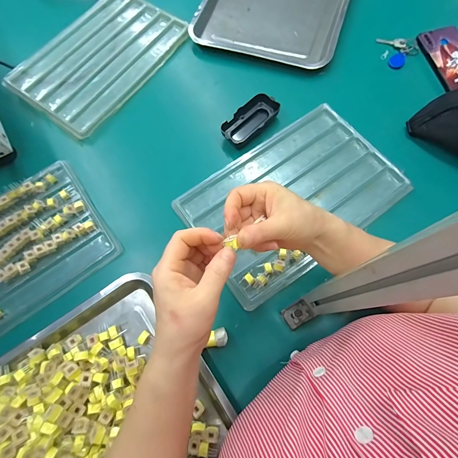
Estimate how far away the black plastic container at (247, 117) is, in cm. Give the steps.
Edges: (228, 140), (273, 98)
Real size ≈ 11.0 cm
Size in the image = √((273 - 228)² + (140 - 98)²) = 62 px
Focal length ≈ 280 px
Distance from the camera = focal length × real size / size in the image = 280 × 11.0 / 62 = 49.7 cm
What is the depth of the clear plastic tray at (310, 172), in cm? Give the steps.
Edges: (230, 290), (400, 170)
Real size ≈ 33.8 cm
Size in the image = √((400 - 230)² + (290 - 170)²) = 208 px
Distance from the camera = focal length × real size / size in the image = 280 × 33.8 / 208 = 45.5 cm
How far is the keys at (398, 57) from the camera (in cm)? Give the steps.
Edges: (376, 42), (415, 42)
Real size ≈ 7.5 cm
Size in the image = 415 - 376 = 39 px
Distance from the camera = focal length × real size / size in the image = 280 × 7.5 / 39 = 53.8 cm
